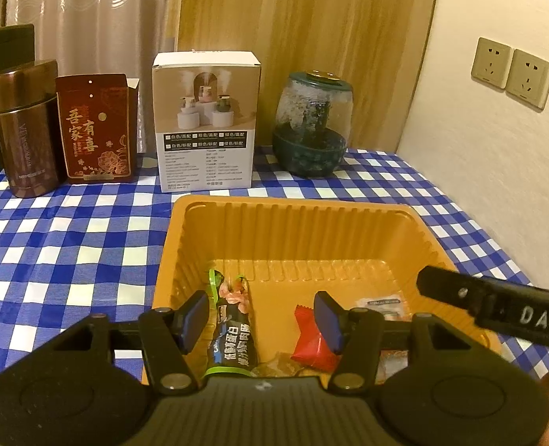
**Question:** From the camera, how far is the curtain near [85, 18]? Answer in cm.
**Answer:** 83.9

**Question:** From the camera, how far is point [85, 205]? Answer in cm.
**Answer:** 34.9

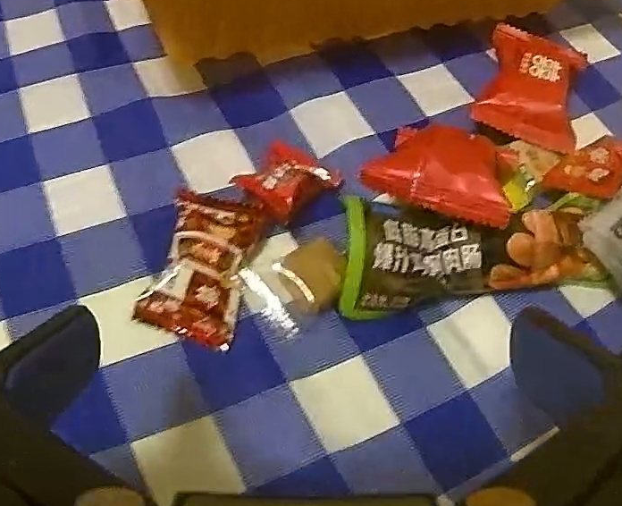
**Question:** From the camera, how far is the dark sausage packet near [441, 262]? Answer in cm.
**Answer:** 23.5

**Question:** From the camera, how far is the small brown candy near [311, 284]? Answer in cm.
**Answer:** 23.1

